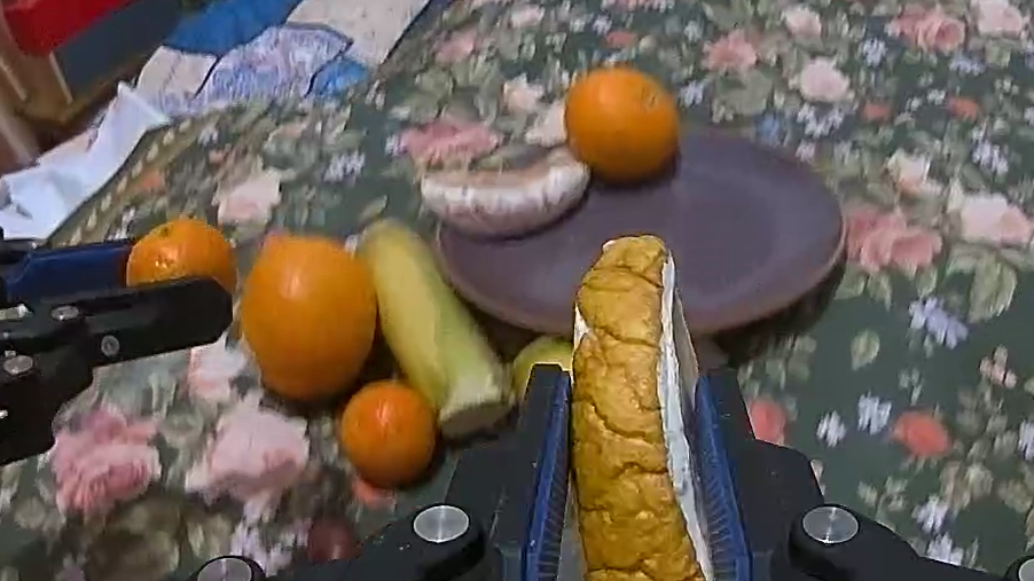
**Is the plate seen at <750, 227> farther from the camera than the floral cloth seen at <1004, 377>, or is it the other way around?
(A) the plate
(B) the floral cloth**
(A)

**To pick up the orange seen at <617, 114>, how wide is it across?
(A) 1.7cm
(B) 6.1cm
(C) 3.9cm
(D) 2.6cm**
(B)

**What distance separates the orange seen at <617, 114> from the camera?
(A) 170.5cm
(B) 61.6cm
(C) 37.0cm
(D) 102.5cm**
(C)

